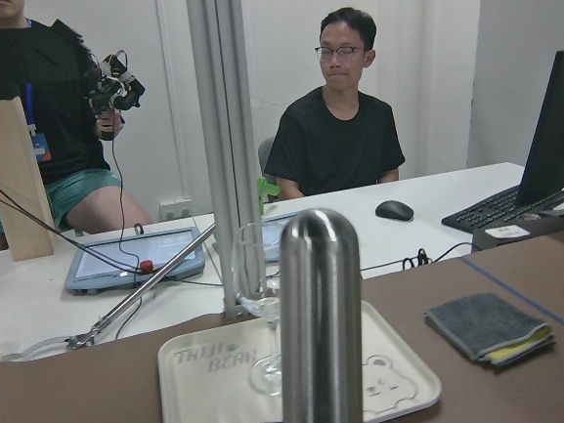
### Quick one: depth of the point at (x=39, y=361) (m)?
Looks like 0.620 m.

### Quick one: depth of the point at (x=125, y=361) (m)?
Looks like 0.609 m.

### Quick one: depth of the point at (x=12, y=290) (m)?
Looks like 1.030 m.

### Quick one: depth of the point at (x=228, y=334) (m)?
Looks like 0.643 m.

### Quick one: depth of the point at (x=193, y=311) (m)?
Looks like 0.898 m.

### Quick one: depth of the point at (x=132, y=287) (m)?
Looks like 0.985 m.

